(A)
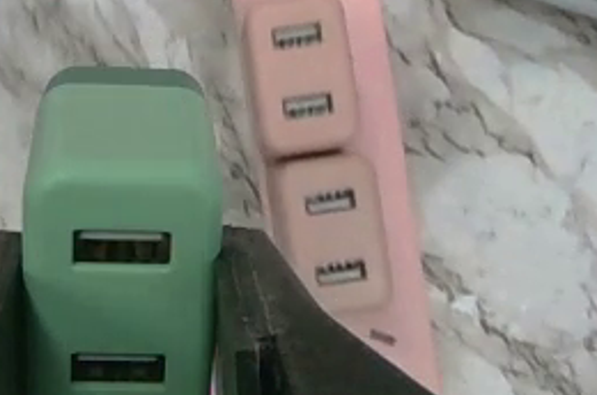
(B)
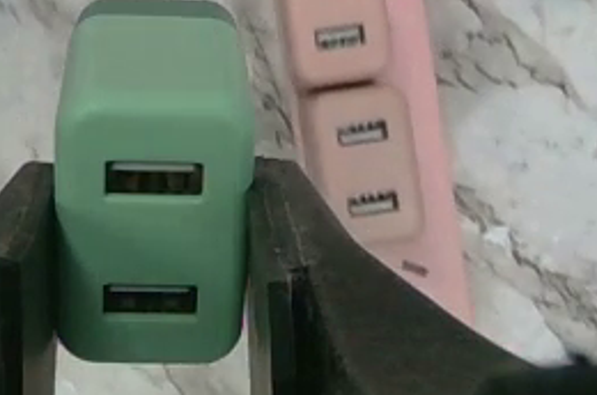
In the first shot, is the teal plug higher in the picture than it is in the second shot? No
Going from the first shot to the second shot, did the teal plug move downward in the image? No
